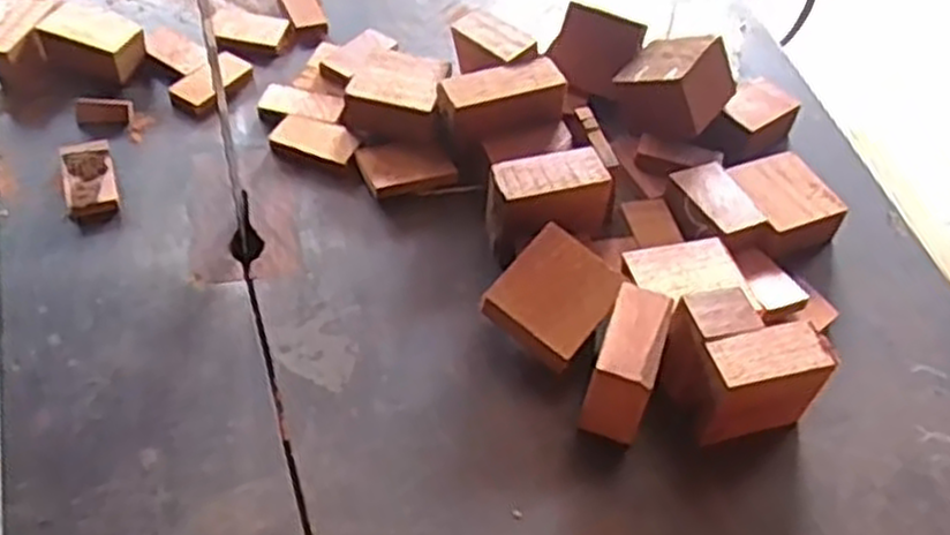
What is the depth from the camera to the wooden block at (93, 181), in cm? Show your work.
Edges: (82, 143), (97, 221)
Real size across the view ≈ 4.8 cm
Size in the image = √((97 - 82)² + (221 - 143)²) = 79 px
Focal length ≈ 870 px
Depth = focal length · real size / size in the image = 870 · 4.8 / 79 = 52.9 cm
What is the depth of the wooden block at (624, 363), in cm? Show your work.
Edges: (650, 291), (604, 437)
Real size across the view ≈ 7.7 cm
Size in the image = √((650 - 604)² + (437 - 291)²) = 153 px
Depth = focal length · real size / size in the image = 870 · 7.7 / 153 = 43.8 cm
